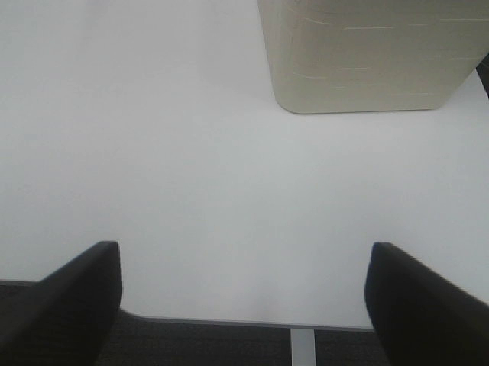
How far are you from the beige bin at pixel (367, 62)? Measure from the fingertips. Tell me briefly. The gap is 31.3 cm.
